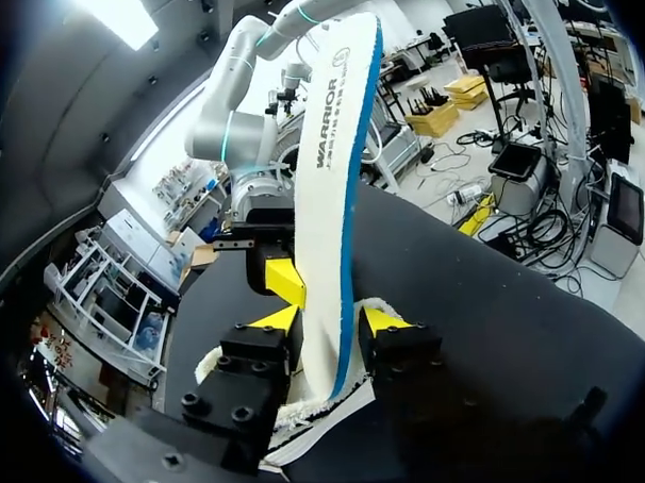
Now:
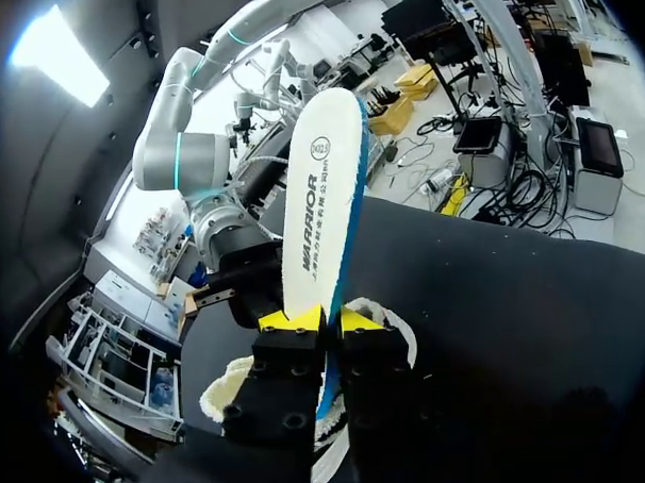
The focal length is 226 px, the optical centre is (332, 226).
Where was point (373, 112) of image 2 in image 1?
[417, 110]
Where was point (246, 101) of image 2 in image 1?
[295, 72]
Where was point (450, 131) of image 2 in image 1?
[489, 148]
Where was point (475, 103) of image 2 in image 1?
[519, 128]
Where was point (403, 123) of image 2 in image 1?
[445, 129]
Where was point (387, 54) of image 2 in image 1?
[443, 56]
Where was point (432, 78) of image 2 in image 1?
[482, 91]
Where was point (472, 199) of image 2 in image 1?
[494, 221]
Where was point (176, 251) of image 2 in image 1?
[194, 203]
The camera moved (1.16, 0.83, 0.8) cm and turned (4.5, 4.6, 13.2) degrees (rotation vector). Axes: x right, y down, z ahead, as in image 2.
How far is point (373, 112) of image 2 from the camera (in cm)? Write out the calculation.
Match in image 1: (417, 110)
Lens distortion: too large to triangulate
Depth by eye ≈ 207.6 cm
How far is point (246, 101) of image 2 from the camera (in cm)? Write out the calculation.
Match in image 1: (295, 72)
Lens distortion: too large to triangulate
Depth by eye ≈ 115.5 cm
